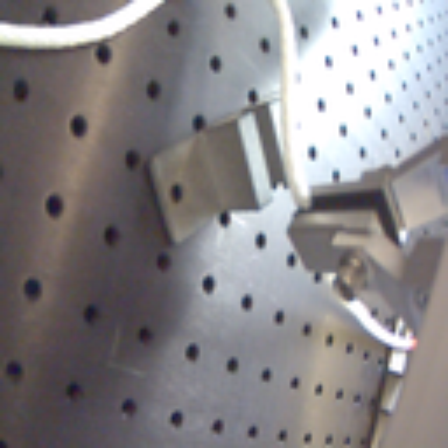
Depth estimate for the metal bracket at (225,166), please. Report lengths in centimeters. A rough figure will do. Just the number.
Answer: 16
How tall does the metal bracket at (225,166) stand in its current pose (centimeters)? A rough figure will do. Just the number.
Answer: 3
